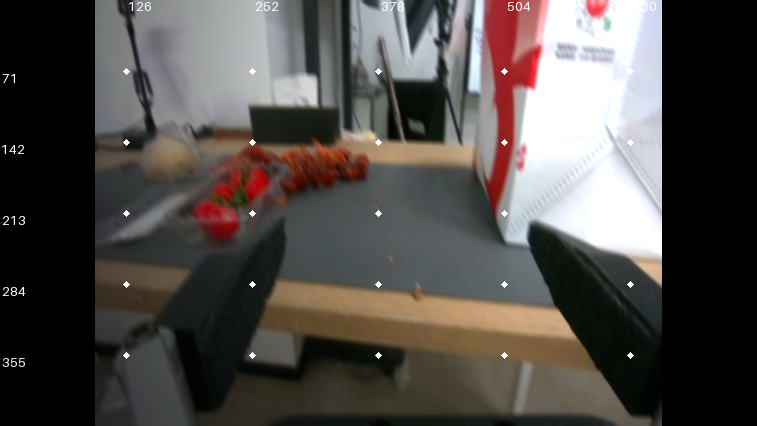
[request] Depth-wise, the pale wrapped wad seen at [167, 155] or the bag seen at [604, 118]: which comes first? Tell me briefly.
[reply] The closer one is the bag.
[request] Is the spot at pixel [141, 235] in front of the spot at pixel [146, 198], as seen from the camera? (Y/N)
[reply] Y
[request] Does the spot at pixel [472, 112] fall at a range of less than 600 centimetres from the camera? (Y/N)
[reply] Y
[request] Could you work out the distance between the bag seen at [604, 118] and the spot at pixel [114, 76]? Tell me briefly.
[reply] Around 129.6 centimetres.
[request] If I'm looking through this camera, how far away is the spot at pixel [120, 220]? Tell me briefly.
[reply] About 39.0 centimetres.
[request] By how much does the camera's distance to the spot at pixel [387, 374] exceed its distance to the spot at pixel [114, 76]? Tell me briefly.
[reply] My estimate is 27.6 centimetres.
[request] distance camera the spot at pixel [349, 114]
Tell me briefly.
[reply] Its depth is about 154.6 centimetres.
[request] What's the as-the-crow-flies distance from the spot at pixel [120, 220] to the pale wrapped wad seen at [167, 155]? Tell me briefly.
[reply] It comes to 15.6 centimetres.
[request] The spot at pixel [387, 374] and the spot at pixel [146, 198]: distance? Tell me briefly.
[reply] Estimated: 102.1 centimetres.
